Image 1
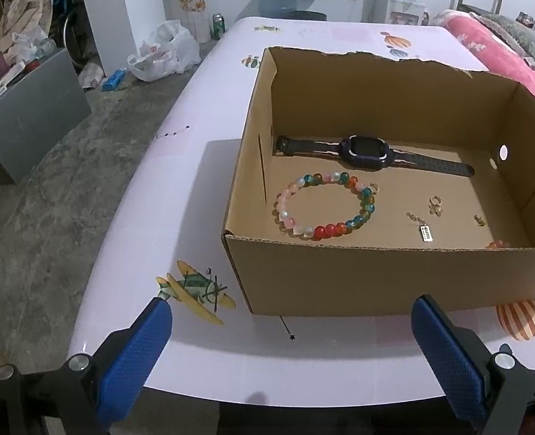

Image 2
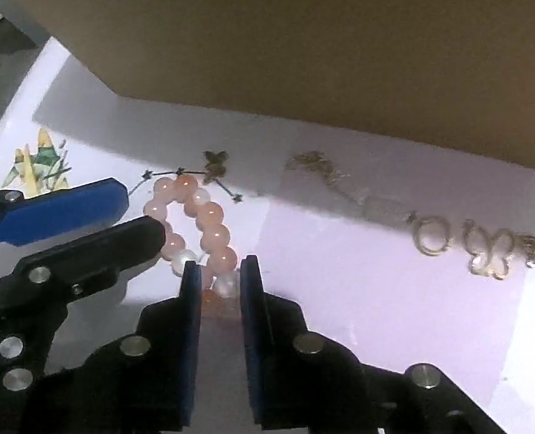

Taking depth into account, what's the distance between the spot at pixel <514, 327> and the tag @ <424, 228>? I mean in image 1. 0.13 m
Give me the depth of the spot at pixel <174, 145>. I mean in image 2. 0.16 m
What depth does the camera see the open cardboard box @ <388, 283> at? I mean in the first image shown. 0.16 m
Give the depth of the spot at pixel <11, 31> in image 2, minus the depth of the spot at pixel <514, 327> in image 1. 1.21 m
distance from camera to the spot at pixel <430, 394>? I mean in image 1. 0.17 m
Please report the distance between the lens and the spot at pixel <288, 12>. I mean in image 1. 1.54 m
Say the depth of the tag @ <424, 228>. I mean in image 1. 0.25 m
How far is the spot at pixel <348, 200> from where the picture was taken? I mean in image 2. 0.13 m
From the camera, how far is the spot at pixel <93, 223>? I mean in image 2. 0.15 m
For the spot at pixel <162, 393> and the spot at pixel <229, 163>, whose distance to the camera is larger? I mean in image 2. the spot at pixel <229, 163>
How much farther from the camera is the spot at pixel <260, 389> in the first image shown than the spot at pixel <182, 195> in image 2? 0.03 m
